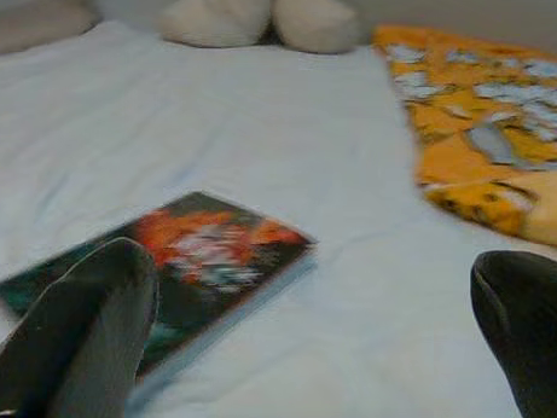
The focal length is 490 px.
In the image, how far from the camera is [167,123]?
67.8cm

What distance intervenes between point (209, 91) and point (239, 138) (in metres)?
0.225

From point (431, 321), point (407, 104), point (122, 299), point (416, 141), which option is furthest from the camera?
point (407, 104)

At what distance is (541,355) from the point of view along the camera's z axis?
7.7 cm

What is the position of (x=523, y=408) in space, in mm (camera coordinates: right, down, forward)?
(43, 35, 84)

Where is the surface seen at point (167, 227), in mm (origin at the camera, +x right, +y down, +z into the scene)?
(-95, 16, 420)

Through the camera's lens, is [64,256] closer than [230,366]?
No

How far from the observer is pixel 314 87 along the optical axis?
89.0 centimetres

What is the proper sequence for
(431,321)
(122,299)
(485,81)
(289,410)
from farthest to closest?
(485,81), (431,321), (289,410), (122,299)

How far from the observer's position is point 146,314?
9.7cm

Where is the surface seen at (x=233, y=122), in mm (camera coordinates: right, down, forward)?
(-63, -121, 695)

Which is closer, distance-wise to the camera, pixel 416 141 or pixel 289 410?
pixel 289 410

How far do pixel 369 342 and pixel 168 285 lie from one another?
0.478 ft

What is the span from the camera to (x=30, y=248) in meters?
0.392

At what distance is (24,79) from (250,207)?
57.4 cm

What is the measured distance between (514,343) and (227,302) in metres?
0.268

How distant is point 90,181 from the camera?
1.658 feet

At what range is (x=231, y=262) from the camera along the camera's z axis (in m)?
0.379

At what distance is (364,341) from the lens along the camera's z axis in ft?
1.082

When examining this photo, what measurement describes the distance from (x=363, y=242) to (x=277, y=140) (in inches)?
9.78

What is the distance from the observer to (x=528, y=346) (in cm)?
8.1

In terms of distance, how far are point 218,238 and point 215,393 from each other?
0.475ft

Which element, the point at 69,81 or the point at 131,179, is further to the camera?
the point at 69,81
